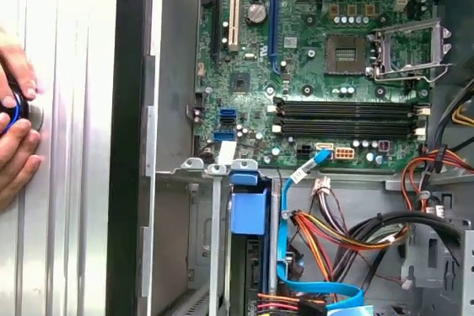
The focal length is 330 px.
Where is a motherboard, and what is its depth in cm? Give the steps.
Position in the image: (303, 73)
Edges: (195, 72), (429, 84)
Size in the image = √((429 − 195)² + (84 − 72)²) = 234 px
True size ≈ 24.3 cm
Depth = focal length × true size / size in the image = 330 × 24.3 / 234 = 34.3 cm
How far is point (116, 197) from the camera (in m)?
0.20
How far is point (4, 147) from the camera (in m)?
0.35
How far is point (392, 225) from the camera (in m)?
0.33
